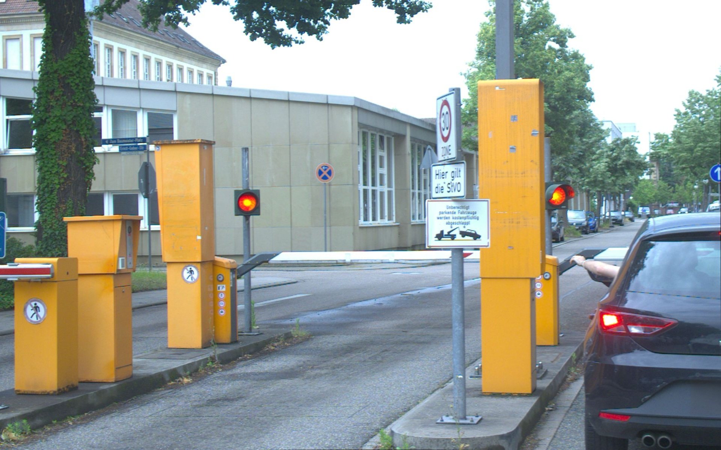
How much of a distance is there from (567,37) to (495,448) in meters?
46.5

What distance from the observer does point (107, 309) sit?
10.2 m

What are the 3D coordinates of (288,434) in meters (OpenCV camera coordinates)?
(-0.46, 1.42, 8.58)

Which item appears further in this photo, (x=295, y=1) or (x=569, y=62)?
(x=569, y=62)

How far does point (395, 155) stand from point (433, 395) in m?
35.1

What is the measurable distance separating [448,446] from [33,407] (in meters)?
3.44

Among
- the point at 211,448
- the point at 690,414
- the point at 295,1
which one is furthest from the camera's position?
the point at 295,1

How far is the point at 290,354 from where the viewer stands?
13383 millimetres

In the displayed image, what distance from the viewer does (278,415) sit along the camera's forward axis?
9428 millimetres

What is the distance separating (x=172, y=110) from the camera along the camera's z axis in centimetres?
4062

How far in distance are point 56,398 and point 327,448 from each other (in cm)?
255

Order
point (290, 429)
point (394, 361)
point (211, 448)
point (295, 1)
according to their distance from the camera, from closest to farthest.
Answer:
1. point (211, 448)
2. point (290, 429)
3. point (394, 361)
4. point (295, 1)

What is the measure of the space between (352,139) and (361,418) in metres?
30.1

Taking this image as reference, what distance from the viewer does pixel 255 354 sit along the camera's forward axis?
13119 mm

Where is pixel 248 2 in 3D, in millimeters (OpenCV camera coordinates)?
(-2316, -4560, 27111)

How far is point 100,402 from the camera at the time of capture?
9.64 metres

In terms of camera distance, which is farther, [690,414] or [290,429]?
[290,429]

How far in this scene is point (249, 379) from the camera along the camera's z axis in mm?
11531

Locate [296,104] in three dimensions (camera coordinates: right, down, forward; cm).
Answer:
(-188, -352, 3936)

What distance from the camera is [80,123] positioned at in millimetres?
21375

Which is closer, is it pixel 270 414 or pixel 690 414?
pixel 690 414

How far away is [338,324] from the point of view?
54.9 feet

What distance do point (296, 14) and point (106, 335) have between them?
1763 centimetres
